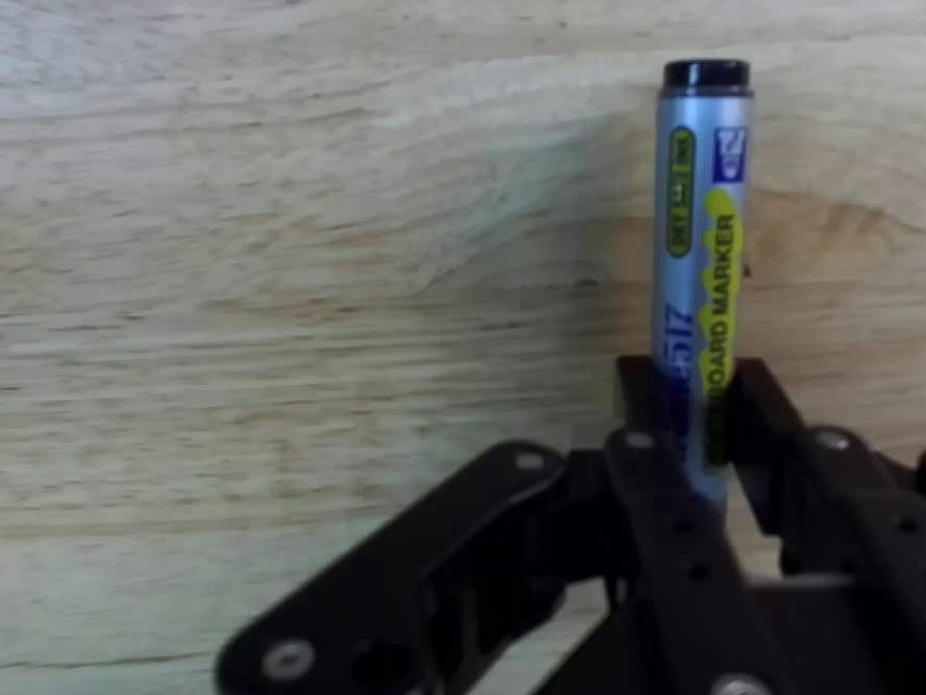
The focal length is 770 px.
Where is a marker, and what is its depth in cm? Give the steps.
Position in the image: (704, 104)
Endpoints: (654, 280), (739, 284)
Size in pixels = √((739 − 654)² + (284 − 280)²) = 85 px
Physical size ≈ 1.7 cm
Depth = focal length × physical size / size in pixels = 770 × 1.7 / 85 = 15.4 cm
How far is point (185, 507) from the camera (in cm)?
19.7
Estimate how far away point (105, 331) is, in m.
0.185
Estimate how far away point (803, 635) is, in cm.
8.8
